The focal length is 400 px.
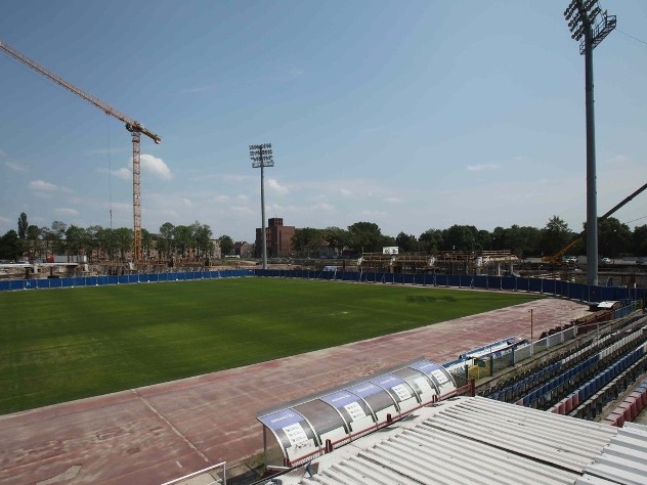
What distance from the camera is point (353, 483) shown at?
6.53m

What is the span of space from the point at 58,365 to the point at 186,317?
1491 centimetres

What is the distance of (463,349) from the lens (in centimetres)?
2442

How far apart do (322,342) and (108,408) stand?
545 inches

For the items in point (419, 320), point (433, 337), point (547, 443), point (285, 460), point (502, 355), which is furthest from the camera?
point (419, 320)

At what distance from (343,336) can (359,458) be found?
2096 cm

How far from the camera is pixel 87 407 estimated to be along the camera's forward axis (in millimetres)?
15516

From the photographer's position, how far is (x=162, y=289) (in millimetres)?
61878

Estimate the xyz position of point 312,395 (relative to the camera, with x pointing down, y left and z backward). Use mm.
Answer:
(4339, 323, -11236)

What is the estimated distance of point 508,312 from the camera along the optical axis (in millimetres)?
37783

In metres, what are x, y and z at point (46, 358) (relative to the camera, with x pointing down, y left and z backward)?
(6.89, 16.34, -22.60)

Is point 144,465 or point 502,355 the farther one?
point 502,355

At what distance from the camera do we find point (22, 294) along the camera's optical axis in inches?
2150

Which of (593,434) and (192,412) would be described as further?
(192,412)

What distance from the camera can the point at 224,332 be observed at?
29.7 metres

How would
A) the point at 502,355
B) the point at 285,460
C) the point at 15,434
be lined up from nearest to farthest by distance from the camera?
1. the point at 285,460
2. the point at 15,434
3. the point at 502,355

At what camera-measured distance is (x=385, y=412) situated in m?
11.3

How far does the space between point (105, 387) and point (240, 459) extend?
9.74m

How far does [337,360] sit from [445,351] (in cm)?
669

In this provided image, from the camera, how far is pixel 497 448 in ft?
24.6

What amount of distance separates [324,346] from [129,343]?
13.1m

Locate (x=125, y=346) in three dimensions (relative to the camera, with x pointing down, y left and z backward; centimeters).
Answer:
(681, 1291, -2530)

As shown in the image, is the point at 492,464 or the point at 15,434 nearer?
the point at 492,464
